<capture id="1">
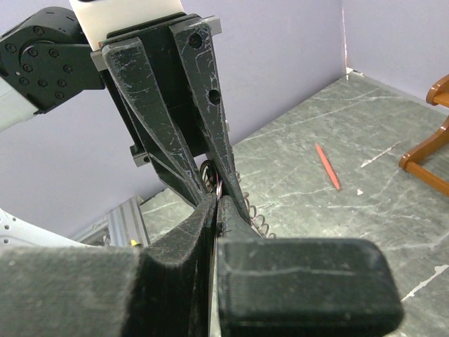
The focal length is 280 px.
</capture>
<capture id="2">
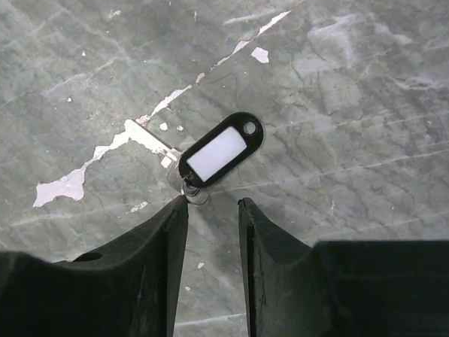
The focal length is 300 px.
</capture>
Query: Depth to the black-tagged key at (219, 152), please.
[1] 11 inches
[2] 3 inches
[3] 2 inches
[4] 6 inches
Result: 4
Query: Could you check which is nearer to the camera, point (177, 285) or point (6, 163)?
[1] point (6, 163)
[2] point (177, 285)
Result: 2
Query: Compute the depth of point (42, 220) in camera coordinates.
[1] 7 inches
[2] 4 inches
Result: 1
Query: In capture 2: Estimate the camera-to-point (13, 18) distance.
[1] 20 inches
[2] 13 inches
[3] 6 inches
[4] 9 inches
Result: 3
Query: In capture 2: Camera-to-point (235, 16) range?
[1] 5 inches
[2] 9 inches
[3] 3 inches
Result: 1
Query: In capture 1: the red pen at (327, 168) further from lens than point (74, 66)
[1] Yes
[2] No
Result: 1
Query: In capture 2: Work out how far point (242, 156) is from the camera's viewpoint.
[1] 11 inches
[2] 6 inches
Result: 2
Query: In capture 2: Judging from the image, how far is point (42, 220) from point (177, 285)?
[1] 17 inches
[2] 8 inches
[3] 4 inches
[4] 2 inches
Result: 3
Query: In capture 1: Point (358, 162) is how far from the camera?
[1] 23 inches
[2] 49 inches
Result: 1
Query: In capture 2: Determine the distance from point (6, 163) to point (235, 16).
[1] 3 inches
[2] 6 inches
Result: 2
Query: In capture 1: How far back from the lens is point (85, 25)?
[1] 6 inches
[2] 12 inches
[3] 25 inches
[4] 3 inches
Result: 1
